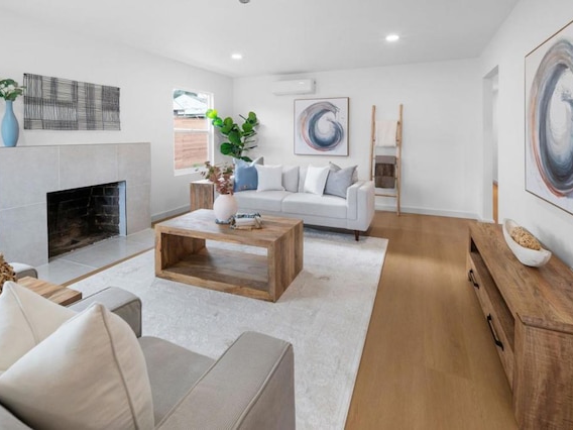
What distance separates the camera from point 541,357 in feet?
4.44

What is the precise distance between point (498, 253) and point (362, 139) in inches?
158

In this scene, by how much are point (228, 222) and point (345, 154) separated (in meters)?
3.43

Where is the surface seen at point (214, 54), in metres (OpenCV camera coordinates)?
(-1.01, -2.26, 4.90)

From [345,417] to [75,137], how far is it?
4.03 m

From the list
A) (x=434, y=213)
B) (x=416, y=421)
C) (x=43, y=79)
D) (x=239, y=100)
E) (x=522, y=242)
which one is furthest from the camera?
(x=239, y=100)

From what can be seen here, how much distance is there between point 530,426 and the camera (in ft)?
4.58

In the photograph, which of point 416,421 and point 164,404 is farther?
point 416,421

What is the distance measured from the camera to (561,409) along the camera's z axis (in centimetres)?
135

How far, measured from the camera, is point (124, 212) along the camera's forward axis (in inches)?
174

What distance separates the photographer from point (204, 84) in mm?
6021

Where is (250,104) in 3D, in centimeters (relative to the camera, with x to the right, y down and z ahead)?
(-69, -214, 672)

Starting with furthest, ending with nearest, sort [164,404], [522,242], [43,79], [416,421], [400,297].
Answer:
[43,79]
[400,297]
[522,242]
[416,421]
[164,404]

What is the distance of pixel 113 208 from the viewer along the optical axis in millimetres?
4458

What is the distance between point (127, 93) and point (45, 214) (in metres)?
1.94

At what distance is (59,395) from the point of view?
0.66 meters

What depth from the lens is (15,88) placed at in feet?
10.8

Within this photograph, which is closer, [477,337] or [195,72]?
[477,337]

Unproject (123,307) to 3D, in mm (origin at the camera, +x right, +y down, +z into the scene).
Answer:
(-640, 363, 1383)

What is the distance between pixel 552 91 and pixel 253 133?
16.8 ft

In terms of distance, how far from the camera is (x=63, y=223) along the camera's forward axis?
411 cm

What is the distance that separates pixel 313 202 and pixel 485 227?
2.01m

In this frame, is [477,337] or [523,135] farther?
[523,135]
